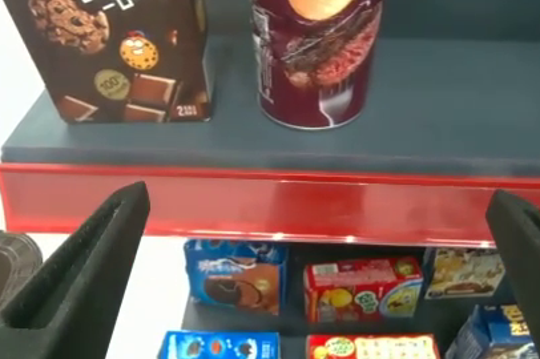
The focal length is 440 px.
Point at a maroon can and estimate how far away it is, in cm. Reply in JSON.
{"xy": [317, 16], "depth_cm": 20.2}
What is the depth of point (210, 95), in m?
0.256
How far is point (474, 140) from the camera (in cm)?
25.4
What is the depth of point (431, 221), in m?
0.232
